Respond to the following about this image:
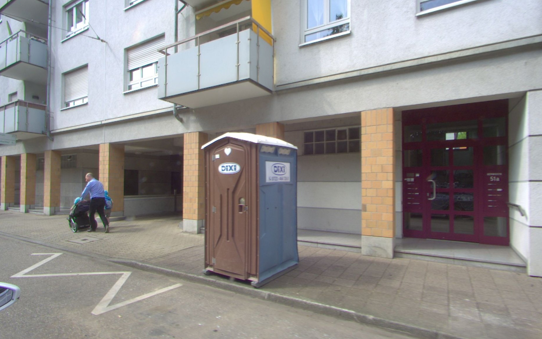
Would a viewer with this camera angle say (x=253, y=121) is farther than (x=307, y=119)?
Yes

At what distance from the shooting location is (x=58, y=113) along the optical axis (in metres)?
12.7

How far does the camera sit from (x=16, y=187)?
15827 mm

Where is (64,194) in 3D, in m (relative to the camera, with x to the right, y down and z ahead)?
(-10.62, 1.26, 14.89)

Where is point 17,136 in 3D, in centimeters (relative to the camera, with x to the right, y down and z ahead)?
(-1096, -136, 1258)

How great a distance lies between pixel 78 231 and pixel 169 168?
9825 mm

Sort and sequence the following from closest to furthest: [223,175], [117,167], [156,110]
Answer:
1. [223,175]
2. [156,110]
3. [117,167]

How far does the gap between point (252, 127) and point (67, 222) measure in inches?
313

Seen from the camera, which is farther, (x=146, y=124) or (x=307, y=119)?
(x=146, y=124)

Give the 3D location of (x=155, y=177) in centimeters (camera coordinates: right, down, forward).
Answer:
(-698, 49, 1739)

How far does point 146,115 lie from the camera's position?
30.7ft

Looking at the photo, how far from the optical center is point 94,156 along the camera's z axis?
14.5m

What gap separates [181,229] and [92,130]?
5.85 metres

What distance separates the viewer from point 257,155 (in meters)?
4.10

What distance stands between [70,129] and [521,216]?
47.9 feet

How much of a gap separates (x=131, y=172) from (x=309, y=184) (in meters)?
12.4

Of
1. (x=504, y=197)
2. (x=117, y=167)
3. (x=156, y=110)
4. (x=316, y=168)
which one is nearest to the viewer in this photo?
(x=504, y=197)

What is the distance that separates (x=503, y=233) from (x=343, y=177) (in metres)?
3.71

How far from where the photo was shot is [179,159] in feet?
59.1

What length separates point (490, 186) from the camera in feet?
19.5

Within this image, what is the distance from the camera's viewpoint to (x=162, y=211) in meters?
12.5

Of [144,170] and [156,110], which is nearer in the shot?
[156,110]

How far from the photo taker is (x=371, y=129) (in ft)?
18.7
